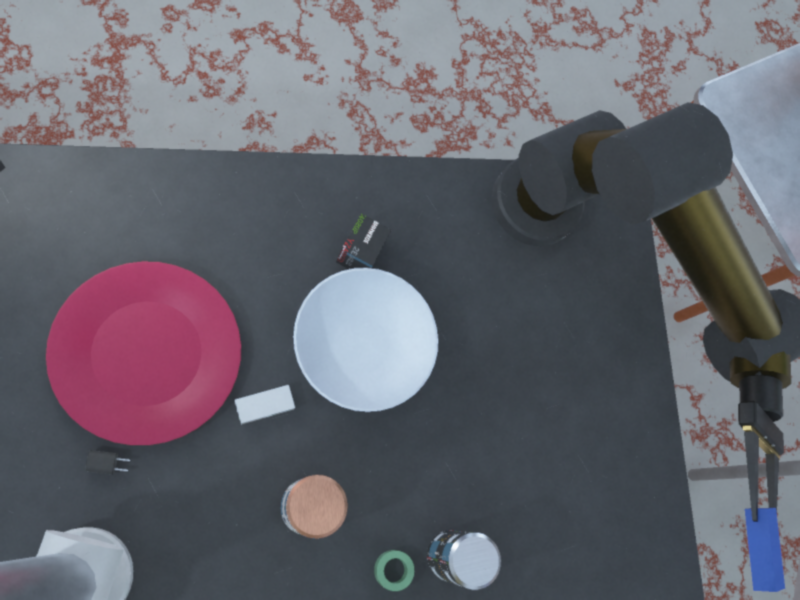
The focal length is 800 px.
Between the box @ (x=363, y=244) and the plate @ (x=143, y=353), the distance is 13.0 inches.
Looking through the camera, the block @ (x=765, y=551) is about 40.8 inches away.
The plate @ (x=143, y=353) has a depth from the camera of 42.2 inches.
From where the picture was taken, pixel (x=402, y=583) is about 41.4 inches away.
